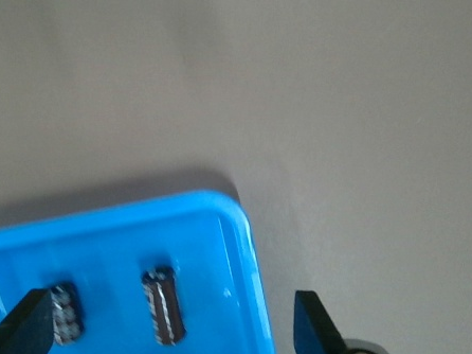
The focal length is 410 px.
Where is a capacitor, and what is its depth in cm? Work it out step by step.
Position in the image: (67, 311)
Opposite edges: (64, 282), (69, 342)
Apparent size = sqrt((69 - 64)^2 + (342 - 282)^2) = 60 px
Actual size: about 5.1 cm
Distance from the camera = focal length * actual size / apparent size = 410 * 5.1 / 60 = 34.9 cm
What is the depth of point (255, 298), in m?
0.34
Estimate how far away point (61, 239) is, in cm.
36.0
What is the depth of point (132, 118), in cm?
33.6
